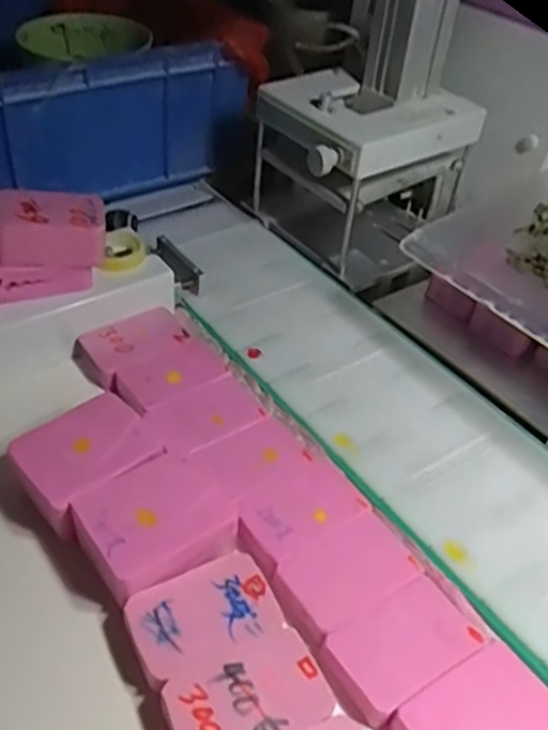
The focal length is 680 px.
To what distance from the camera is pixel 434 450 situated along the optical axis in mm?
425

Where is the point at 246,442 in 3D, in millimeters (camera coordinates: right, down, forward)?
(-17, 47, 409)

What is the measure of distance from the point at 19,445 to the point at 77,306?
0.440 feet

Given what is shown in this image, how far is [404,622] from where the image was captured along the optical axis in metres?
0.33

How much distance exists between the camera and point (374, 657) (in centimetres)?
31.9

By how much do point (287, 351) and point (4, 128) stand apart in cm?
29.1

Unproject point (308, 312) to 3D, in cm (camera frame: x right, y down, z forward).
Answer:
(2.6, -3.9, 52.6)

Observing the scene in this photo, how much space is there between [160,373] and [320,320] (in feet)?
0.45

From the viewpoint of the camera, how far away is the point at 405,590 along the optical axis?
346mm

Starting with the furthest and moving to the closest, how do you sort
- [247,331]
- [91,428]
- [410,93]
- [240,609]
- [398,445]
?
[410,93], [247,331], [398,445], [91,428], [240,609]

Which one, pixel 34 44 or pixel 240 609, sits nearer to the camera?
pixel 240 609

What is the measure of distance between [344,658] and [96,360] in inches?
9.96

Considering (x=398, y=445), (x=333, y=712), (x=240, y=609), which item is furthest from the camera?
(x=398, y=445)

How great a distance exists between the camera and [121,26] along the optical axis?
65.9cm

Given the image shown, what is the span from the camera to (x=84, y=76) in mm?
558

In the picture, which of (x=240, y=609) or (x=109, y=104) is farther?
(x=109, y=104)

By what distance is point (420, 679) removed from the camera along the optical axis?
0.31m

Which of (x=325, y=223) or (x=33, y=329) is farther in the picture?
(x=325, y=223)

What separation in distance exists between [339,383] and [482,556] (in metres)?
0.15

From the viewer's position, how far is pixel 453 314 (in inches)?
21.50

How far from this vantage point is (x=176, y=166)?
664 mm

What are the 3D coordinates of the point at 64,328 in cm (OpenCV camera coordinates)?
(-14.6, -2.5, 46.7)

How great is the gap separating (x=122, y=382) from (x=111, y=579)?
0.518ft
